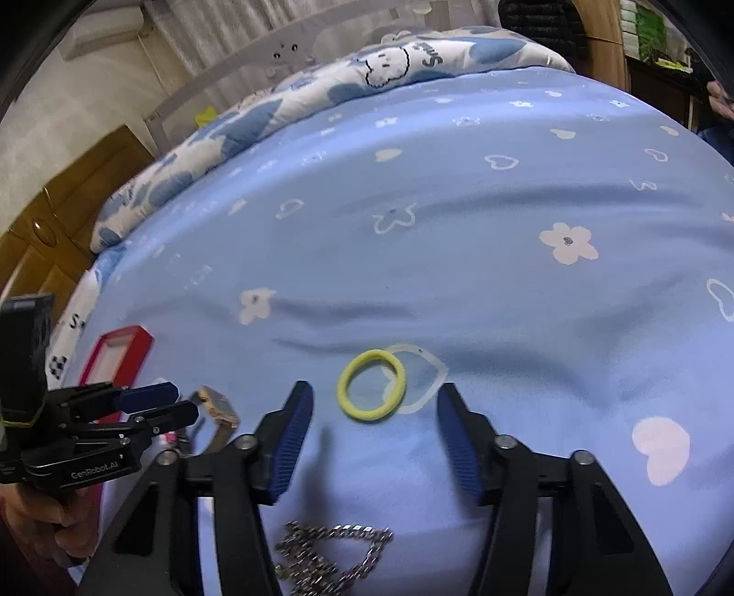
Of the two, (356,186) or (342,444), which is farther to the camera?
(356,186)

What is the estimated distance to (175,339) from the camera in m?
0.25

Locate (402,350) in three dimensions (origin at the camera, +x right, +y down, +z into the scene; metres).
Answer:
(0.016, 0.021, 0.157)

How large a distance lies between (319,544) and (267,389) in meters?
0.10

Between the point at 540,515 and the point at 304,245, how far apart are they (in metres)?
0.26

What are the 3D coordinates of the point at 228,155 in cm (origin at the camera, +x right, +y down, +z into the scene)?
(-45.5, -49.9, 70.4)

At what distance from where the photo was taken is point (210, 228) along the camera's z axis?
1.281 feet

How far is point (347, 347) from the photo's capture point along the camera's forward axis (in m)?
0.17

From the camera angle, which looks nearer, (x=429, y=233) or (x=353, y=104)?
(x=429, y=233)

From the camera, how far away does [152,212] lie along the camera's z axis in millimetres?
760

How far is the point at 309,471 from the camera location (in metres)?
0.13

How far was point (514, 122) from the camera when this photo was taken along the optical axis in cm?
29.8

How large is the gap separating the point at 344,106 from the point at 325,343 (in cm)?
74.5

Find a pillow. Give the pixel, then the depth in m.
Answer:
[321,92], 0.635 m

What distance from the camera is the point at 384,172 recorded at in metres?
0.29

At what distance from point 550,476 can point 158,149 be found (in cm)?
208.1

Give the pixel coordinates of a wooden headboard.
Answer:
(55, 216)

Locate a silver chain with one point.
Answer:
(330,550)

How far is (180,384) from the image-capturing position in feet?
0.67

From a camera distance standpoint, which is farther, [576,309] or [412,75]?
[412,75]

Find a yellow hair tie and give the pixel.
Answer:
(372,385)
